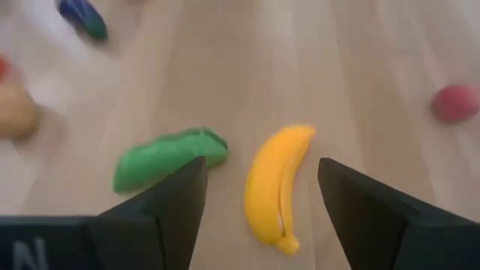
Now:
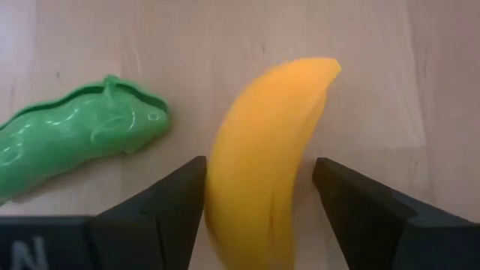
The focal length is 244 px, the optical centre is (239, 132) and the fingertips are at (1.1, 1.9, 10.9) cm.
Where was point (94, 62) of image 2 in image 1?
[187, 123]
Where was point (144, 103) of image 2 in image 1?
[217, 143]
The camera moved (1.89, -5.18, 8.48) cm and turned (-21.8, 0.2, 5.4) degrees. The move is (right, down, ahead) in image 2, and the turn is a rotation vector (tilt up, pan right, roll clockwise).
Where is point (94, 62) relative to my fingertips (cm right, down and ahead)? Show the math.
In image 1: (187, 123)
Lens distortion: small
Corrected for the turn = (187, 123) rotated by (21.8, -0.2, -5.4) degrees = (176, 30)
Disparity in x = 176 − 94 = 82 px
Pixels from centre = 176 − 239 = -63 px
Depth = (focal length × move right − pixels from centre × move ahead) / disparity = (244 × 1.89 − (-63) × 8.48) / 82 = (461.16 − (-534.24)) / 82 = 995.4 / 82 = 12.1 cm
Right of the camera = (x − centre x) × depth / focal length = (94 − 239) × 12.1 / 244 = -7.2 cm
Down from the camera = (y − centre y) × depth / focal length = (62 − 132) × 12.1 / 244 = -3.5 cm
From the fingertips = (right, down, depth) − fingertips = (-7.2, -3.5, 12.1) − (1.1, 1.9, 10.9) = (-8.3, -5.4, 1.2) cm
Between the fingers? no
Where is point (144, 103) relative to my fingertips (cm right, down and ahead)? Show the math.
In image 1: (217, 143)
Lens distortion: small
Corrected for the turn = (217, 143) rotated by (21.8, -0.2, -5.4) degrees = (211, 49)
Disparity in x = 211 − 144 = 67 px
Pixels from centre = 211 − 239 = -28 px
Depth = (focal length × move right − pixels from centre × move ahead) / disparity = (244 × 1.89 − (-28) × 8.48) / 67 = (461.16 − (-237.44)) / 67 = 698.6 / 67 = 10.4 cm
Right of the camera = (x − centre x) × depth / focal length = (144 − 239) × 10.4 / 244 = -4.0 cm
Down from the camera = (y − centre y) × depth / focal length = (103 − 132) × 10.4 / 244 = -1.2 cm
From the fingertips = (right, down, depth) − fingertips = (-4.0, -1.2, 10.4) − (1.1, 1.9, 10.9) = (-5.1, -3.1, -0.5) cm
Between the fingers? no
